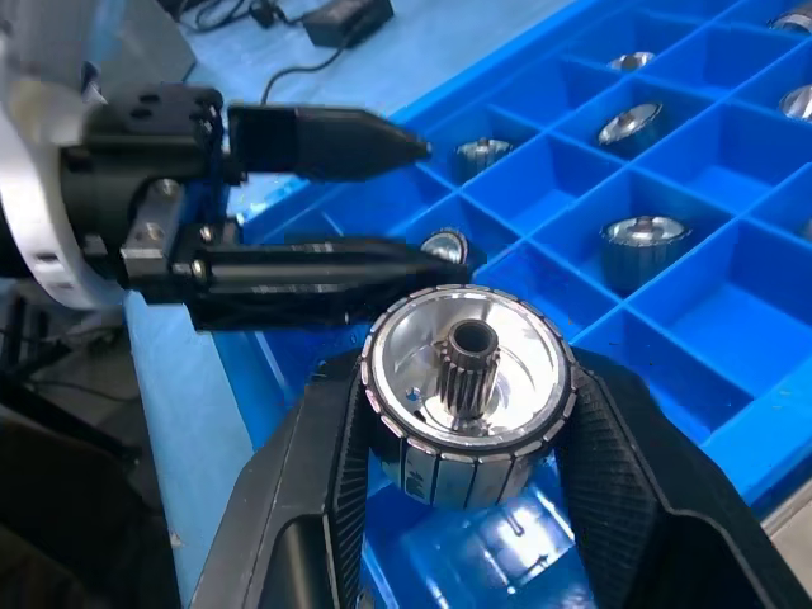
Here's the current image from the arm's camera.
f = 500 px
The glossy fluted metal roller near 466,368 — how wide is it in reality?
Somewhere near 0.034 m.
